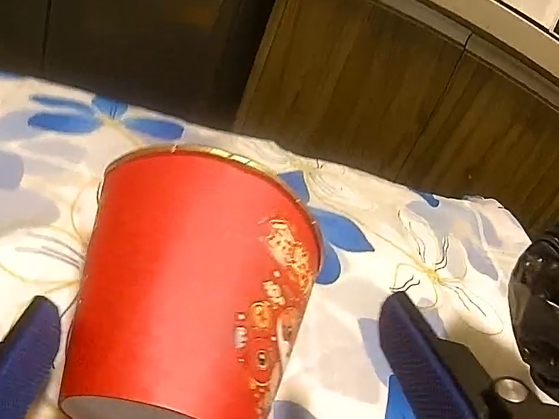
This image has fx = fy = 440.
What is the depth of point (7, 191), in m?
0.182
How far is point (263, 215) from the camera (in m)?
0.125
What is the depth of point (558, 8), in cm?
61.8
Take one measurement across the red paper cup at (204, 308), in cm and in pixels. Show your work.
Actual size ≈ 6.1 cm
Endpoints: (83, 271), (295, 336)
Size in the image = √((295 − 83)² + (336 − 271)²) = 222 px
